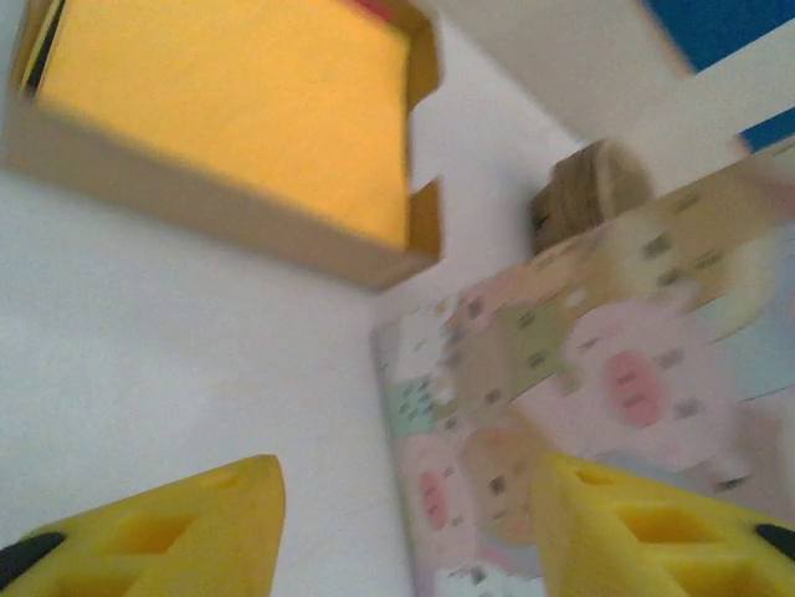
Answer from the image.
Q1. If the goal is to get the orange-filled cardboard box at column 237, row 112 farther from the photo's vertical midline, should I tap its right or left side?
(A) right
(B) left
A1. A

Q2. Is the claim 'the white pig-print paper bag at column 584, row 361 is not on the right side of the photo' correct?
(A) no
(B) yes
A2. A

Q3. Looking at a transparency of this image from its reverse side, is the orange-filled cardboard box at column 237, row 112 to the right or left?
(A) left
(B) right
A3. B

